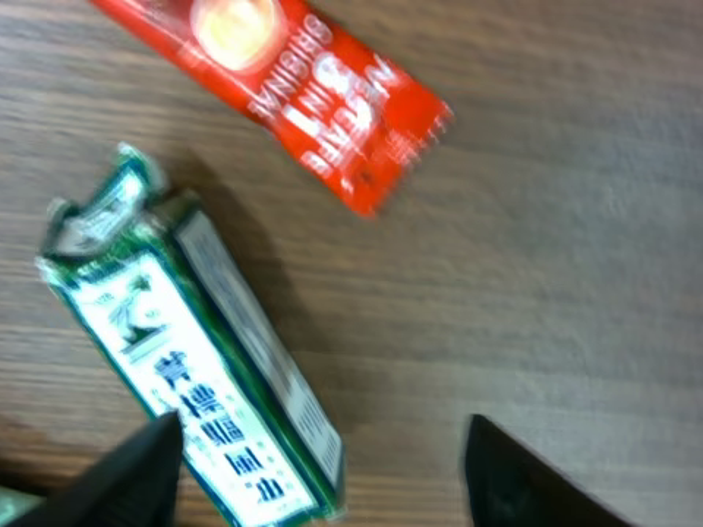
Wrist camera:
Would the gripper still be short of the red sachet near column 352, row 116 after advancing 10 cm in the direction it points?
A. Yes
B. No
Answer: B
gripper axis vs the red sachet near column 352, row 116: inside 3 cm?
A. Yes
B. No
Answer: B
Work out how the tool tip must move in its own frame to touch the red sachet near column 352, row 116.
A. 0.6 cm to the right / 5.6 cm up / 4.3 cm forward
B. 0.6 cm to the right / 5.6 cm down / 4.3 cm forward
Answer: A
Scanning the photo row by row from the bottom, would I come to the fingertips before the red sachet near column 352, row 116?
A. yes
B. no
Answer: A
